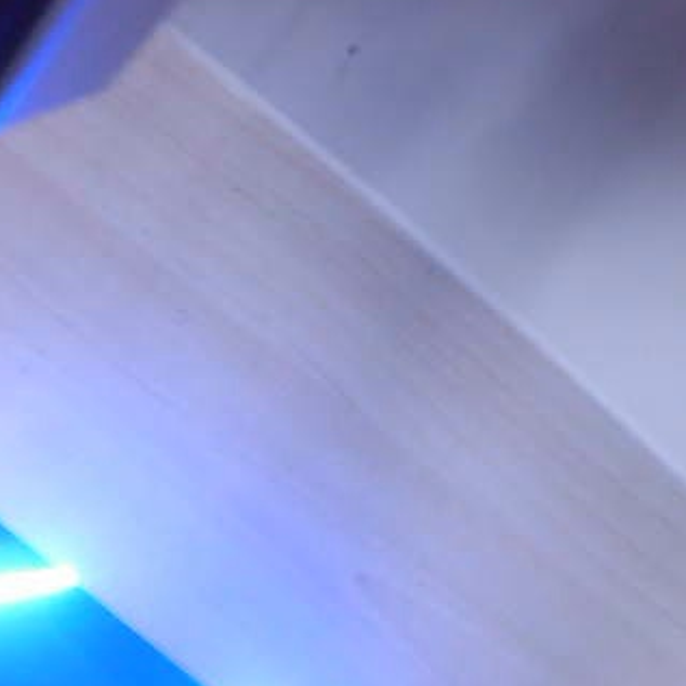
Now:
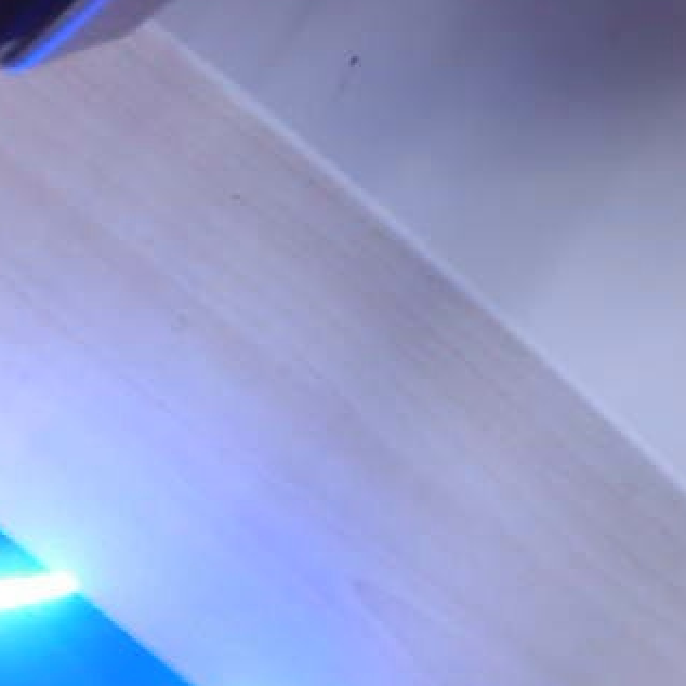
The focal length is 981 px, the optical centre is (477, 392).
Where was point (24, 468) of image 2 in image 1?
[25, 463]
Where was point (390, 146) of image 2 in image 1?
[389, 138]
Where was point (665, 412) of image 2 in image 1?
[666, 404]
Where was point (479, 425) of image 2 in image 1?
[480, 418]
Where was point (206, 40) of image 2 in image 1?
[204, 32]
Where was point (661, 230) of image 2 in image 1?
[661, 221]
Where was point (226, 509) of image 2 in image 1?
[227, 503]
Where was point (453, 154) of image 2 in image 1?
[452, 146]
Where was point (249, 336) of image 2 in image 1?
[250, 330]
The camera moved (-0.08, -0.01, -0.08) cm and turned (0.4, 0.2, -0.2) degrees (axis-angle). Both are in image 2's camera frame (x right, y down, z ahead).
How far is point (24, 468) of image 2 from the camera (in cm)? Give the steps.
Match in image 1: (25, 463)
Lens distortion: small
With the camera's turn undone = (25, 463) rotated by (-0.4, -0.2, 0.2) degrees = (20, 468)
Disparity in x = 20 - 24 = -4 px, too small to triangulate
Estimated depth ≈ 31.5 cm
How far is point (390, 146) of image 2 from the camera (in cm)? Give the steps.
Match in image 1: (389, 138)
Lens distortion: small
With the camera's turn undone = (389, 138) rotated by (-0.4, -0.2, 0.2) degrees = (387, 145)
Disparity in x = 387 - 390 = -3 px, too small to triangulate
Estimated depth ≈ 23.7 cm
